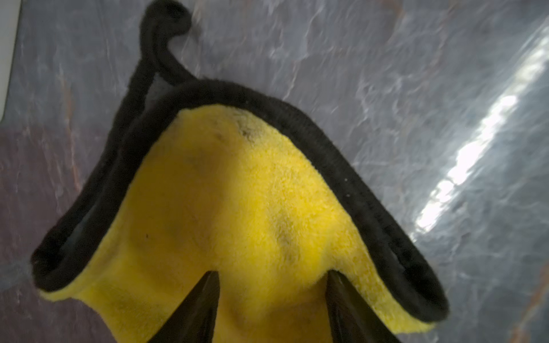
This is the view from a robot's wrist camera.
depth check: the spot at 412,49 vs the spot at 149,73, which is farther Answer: the spot at 149,73
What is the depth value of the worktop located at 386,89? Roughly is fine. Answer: 0.08 metres
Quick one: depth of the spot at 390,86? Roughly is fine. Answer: 0.08 metres
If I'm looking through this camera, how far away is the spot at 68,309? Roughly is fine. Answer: 0.18 metres
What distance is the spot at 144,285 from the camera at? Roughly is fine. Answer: 0.11 metres
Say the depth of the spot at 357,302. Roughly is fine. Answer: 0.07 metres
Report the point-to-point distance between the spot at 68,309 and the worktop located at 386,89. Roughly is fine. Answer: 0.30 metres
